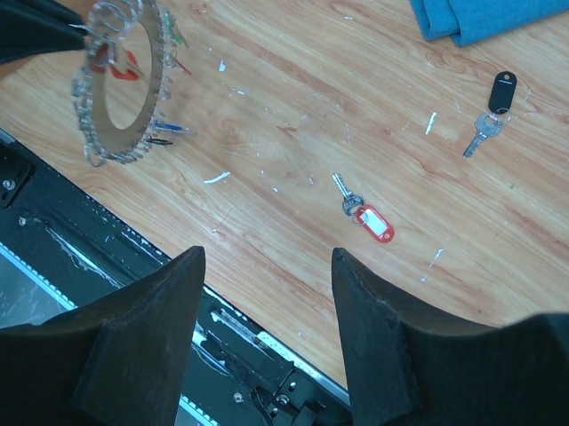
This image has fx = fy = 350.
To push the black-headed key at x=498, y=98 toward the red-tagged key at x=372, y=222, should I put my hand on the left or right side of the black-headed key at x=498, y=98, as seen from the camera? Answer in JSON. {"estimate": "right"}
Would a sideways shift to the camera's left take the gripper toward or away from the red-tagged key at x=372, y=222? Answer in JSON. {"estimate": "away from"}
